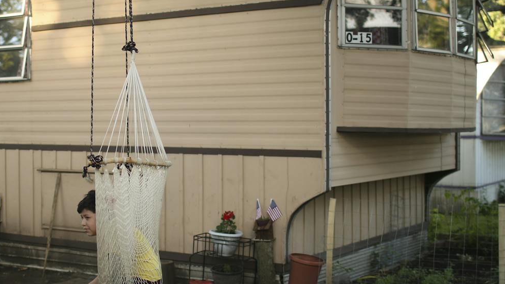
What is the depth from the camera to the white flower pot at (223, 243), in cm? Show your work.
Edges: (208, 233), (242, 233)
Real size across the view ≈ 33.6 cm
Apparent size = 242 − 208 = 34 px
Focal length ≈ 710 px
Depth = focal length × real size / apparent size = 710 × 33.6 / 34 = 701.6 cm
